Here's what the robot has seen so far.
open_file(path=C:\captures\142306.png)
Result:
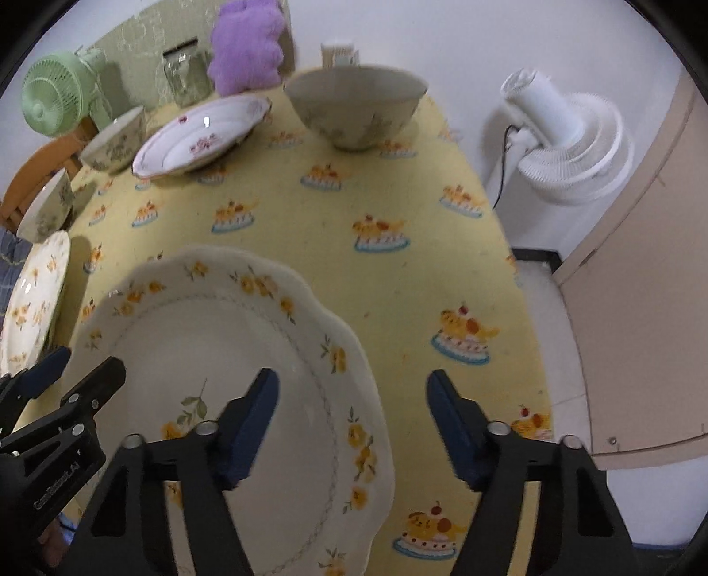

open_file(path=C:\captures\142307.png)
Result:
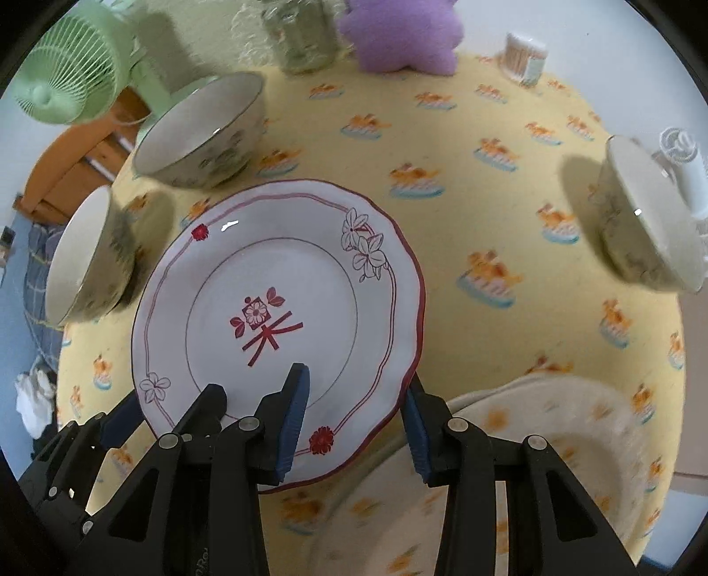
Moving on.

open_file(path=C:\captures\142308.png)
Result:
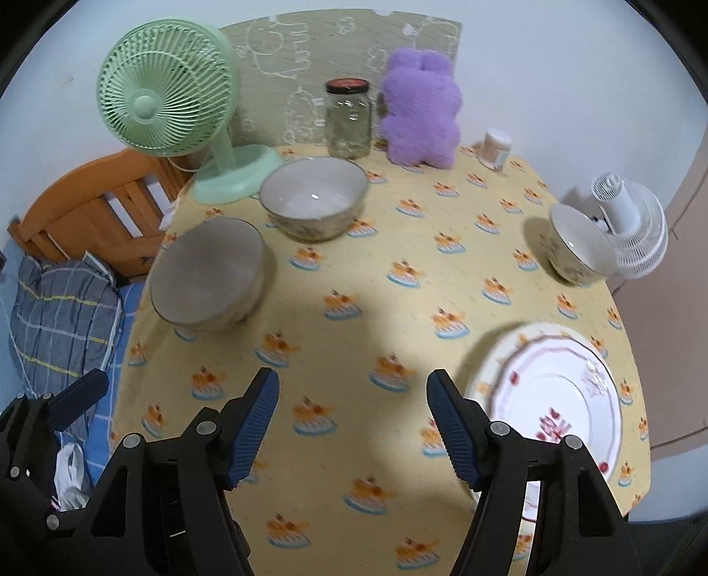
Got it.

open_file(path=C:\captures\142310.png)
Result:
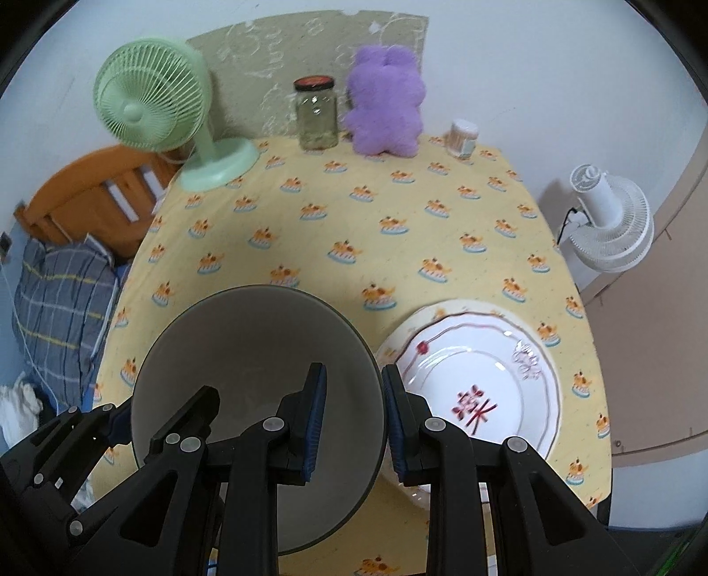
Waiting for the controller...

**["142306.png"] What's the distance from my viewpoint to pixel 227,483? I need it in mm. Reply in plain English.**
From the lens, pixel 227,483 is about 60 mm away.

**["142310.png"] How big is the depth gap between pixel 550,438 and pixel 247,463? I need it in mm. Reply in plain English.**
The offset in depth of pixel 550,438 relative to pixel 247,463 is 122 mm.

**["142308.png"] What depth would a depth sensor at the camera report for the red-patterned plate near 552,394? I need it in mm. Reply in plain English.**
In camera coordinates, the red-patterned plate near 552,394 has a depth of 204 mm.

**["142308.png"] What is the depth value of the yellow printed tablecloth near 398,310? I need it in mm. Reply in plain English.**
The yellow printed tablecloth near 398,310 appears at a camera distance of 284 mm.

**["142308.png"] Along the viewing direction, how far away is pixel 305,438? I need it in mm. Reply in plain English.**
Pixel 305,438 is at a depth of 220 mm.

